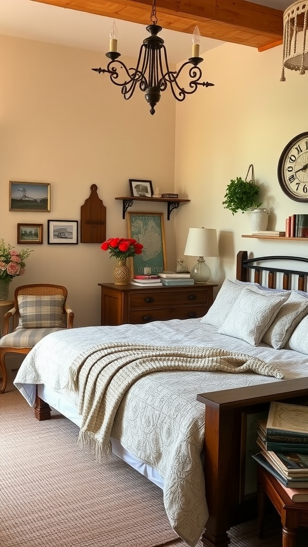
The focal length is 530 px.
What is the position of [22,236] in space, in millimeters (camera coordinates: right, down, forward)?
(-1186, -334, 4809)

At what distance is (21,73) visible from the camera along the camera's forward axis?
15.4 feet

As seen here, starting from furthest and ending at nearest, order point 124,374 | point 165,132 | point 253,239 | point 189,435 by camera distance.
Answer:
point 165,132 > point 253,239 > point 124,374 > point 189,435

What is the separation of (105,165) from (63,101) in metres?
0.69

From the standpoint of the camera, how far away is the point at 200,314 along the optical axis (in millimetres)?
5012

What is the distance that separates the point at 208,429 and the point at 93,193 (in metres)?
3.36

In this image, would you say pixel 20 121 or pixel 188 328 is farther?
pixel 20 121

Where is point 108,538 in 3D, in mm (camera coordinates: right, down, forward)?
(-196, 1152, 2322)

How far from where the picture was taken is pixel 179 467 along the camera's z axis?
6.91 ft

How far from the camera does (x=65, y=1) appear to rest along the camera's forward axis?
3455 mm

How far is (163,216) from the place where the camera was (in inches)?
219

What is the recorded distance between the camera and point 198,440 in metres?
2.14

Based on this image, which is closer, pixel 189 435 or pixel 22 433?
pixel 189 435

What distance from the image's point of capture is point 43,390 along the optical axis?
3.62 meters

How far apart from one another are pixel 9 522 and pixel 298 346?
6.13 feet

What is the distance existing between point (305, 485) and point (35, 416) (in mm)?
2350

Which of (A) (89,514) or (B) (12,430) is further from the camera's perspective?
(B) (12,430)

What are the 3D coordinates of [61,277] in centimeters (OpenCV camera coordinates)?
(-87, 4, 502)

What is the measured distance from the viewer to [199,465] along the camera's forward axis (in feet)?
6.96

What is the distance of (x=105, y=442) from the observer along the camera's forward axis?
2660 mm

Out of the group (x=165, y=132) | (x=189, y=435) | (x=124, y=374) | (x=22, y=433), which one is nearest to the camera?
(x=189, y=435)

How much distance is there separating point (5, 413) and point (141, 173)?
2.70 metres

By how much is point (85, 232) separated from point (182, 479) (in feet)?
10.9
